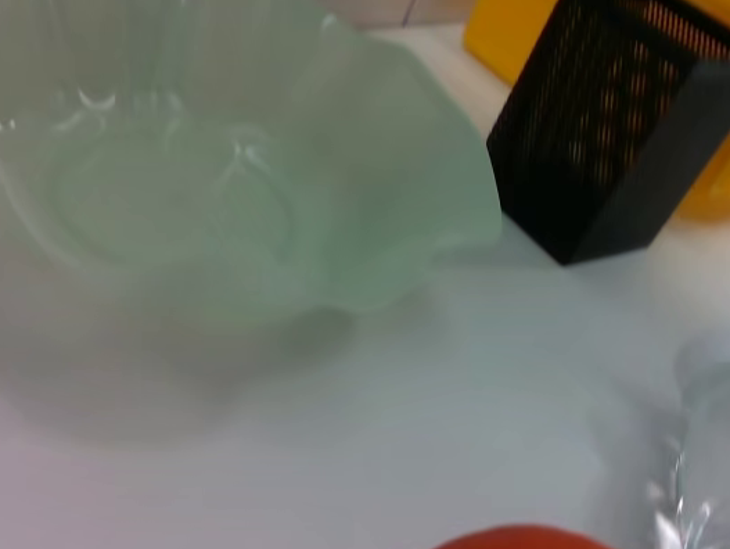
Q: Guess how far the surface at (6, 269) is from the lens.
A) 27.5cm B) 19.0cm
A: A)
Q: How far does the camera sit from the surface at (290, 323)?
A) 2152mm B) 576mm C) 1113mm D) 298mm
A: D)
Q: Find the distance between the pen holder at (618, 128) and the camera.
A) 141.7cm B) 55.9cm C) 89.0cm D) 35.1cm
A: D)
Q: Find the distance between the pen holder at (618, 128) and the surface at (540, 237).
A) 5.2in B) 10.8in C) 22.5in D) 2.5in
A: D)
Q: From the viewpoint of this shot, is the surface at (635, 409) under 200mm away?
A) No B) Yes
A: A)
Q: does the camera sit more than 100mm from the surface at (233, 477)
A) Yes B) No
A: A)
